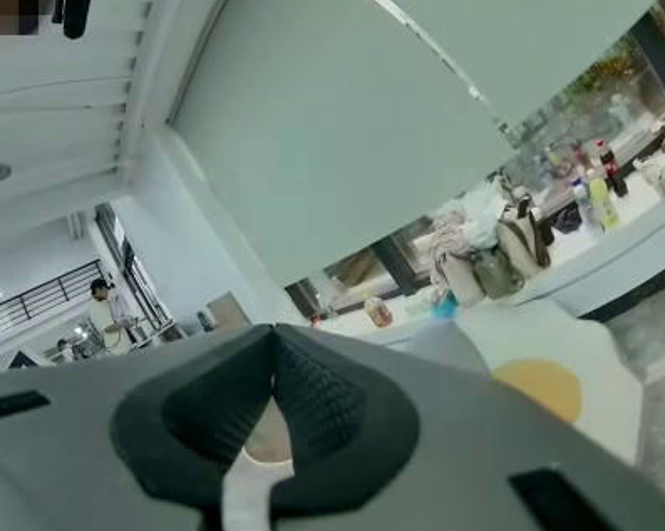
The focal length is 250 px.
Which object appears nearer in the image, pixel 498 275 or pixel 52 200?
pixel 498 275

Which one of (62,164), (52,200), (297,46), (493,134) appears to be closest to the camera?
(493,134)

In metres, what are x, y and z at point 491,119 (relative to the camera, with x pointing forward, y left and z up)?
(0.853, -0.668, 0.534)

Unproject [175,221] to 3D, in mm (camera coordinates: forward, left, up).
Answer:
(2035, 1458, 356)

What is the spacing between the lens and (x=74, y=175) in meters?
1.69

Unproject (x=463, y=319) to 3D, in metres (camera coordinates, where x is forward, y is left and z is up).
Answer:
(1.075, -0.551, -0.239)

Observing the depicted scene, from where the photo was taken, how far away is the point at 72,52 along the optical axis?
2.360 feet

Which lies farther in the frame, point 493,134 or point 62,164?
point 62,164

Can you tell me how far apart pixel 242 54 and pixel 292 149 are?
0.71 metres

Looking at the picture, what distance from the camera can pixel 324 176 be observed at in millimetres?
1331

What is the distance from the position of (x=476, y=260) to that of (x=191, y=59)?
7.210 ft

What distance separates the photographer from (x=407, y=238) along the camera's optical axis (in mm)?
1524

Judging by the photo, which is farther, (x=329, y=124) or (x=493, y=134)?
(x=329, y=124)

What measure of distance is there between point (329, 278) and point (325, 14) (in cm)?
183.7

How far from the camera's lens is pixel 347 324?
1.74 metres

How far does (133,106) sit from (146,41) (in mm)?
621

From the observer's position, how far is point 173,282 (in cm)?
275.7

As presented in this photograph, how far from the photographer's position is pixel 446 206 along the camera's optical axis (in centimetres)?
147.2

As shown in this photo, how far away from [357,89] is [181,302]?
3076 millimetres

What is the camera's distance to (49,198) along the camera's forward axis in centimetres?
159.5

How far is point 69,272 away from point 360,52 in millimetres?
8619

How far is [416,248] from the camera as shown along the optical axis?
1.24m

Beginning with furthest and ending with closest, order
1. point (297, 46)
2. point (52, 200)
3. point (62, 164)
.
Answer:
point (52, 200), point (62, 164), point (297, 46)
